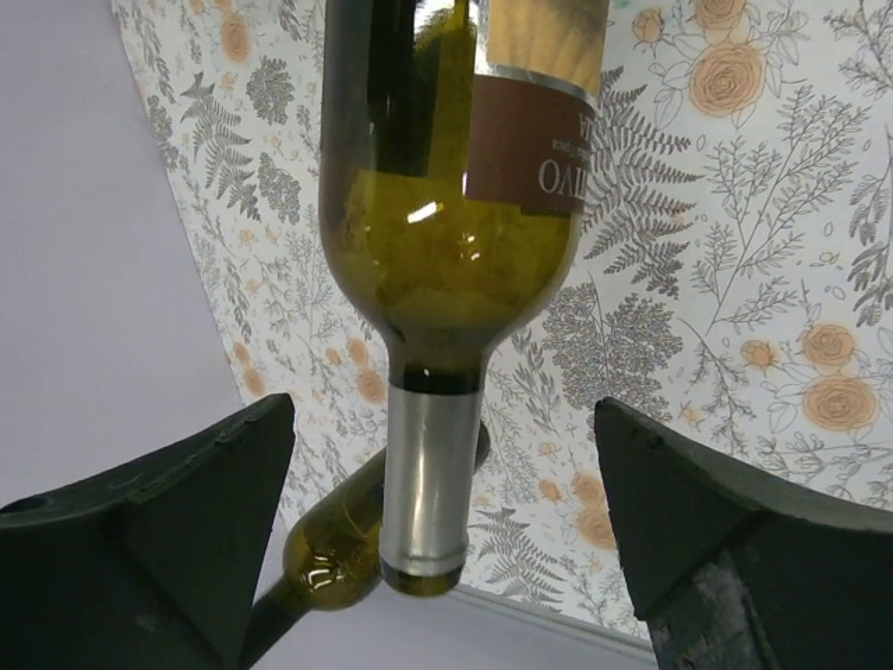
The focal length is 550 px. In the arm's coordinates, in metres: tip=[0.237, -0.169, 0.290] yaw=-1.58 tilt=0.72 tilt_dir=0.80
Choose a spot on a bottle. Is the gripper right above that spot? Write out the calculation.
Bottle: pixel (329, 554)
Spot straight below the gripper: (448, 405)
Gap right in the image ≈ -0.147 m
Gap up in the image ≈ -0.202 m
Image right, in the arm's axes = (cos(yaw), sin(yaw)) = (cos(-1.58), sin(-1.58)) = (-0.009, -1.000)
Image up, in the arm's axes = (-sin(yaw), cos(yaw)) = (1.000, -0.009)
Move = gap right × image right + gap up × image up = -0.147 × (-0.009, -1.000) + (-0.202) × (1.000, -0.009) = (-0.201, 0.149) m
Target = tip + move = (0.237, -0.169) + (-0.201, 0.149) = (0.036, -0.020) m
Distance to move = √((-0.201)² + 0.149²) = 0.250 m
Lined up (within 0.02 m)? 0.250 ≥ 0.02, so no
